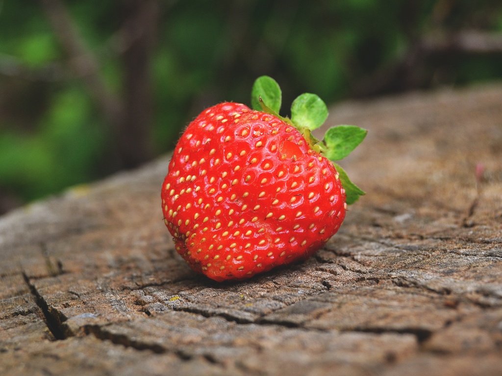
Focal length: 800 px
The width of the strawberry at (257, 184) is three centimetres.
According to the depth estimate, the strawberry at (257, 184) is fourteen centimetres from the camera.
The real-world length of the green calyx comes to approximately three centimetres.
